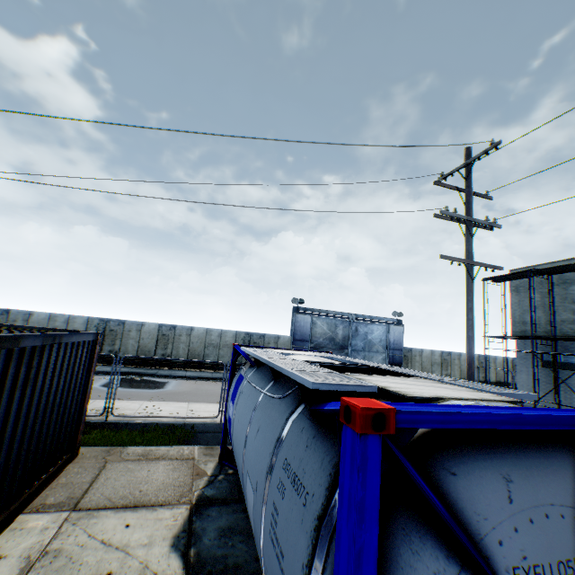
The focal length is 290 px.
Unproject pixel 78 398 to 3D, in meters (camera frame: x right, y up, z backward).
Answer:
(-4.88, -2.59, -6.72)

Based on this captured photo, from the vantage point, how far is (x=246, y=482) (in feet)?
13.3

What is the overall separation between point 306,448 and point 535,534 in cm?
160

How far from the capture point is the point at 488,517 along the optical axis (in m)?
1.77

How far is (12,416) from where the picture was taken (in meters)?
4.30

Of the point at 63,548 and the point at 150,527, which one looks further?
the point at 150,527

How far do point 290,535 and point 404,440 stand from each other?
141 centimetres

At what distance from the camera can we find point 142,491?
5801mm

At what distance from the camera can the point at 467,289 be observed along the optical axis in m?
8.62

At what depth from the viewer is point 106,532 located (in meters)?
4.61

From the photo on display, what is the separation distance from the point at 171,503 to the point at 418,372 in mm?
5229

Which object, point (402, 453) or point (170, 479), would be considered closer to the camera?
point (402, 453)

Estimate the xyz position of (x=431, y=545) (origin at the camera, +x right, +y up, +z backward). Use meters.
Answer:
(0.84, -1.51, -1.68)

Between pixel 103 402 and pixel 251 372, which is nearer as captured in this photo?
pixel 251 372

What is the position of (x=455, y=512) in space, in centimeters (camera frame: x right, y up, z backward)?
(102, -137, -175)

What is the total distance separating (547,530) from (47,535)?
6378 millimetres

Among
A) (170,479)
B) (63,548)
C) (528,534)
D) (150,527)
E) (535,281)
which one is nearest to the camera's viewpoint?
(528,534)

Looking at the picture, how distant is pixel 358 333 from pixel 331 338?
286 centimetres

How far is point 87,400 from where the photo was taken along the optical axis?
7.12 m

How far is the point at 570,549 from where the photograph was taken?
183 cm

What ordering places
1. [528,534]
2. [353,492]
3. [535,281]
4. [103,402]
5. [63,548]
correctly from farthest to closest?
[535,281]
[103,402]
[63,548]
[528,534]
[353,492]

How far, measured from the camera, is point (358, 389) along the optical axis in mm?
2602

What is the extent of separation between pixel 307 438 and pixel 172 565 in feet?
11.2
